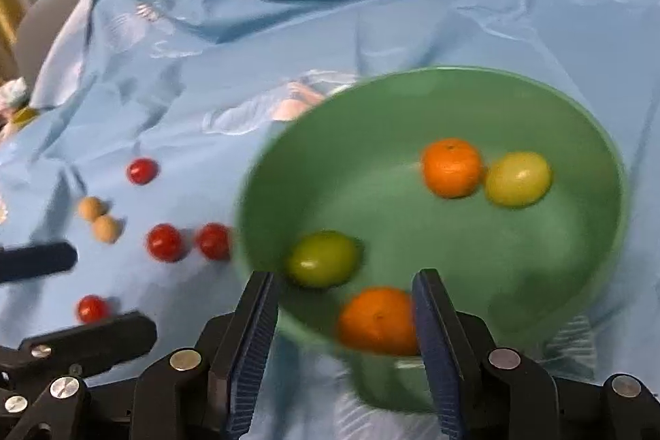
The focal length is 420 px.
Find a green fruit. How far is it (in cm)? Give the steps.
Pixel: (325, 259)
Edges: (295, 246), (352, 275)
Size in pixels = √((352 − 295)² + (275 − 246)²) = 64 px
Physical size ≈ 3.9 cm
Depth = focal length × physical size / size in pixels = 420 × 3.9 / 64 = 25.6 cm
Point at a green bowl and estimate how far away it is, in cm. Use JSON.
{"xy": [526, 269], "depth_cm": 22.9}
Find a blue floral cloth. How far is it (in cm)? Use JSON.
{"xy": [635, 1], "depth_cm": 44.3}
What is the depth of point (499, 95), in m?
0.261
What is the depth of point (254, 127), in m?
0.389
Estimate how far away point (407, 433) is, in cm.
17.8
